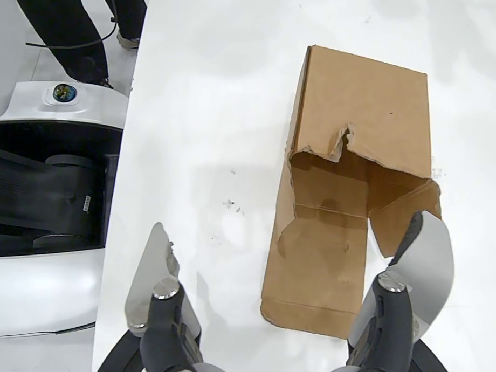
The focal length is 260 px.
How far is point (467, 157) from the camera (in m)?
0.250
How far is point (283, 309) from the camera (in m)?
0.195
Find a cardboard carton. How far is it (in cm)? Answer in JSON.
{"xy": [320, 264], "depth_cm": 20.6}
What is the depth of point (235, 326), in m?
0.189
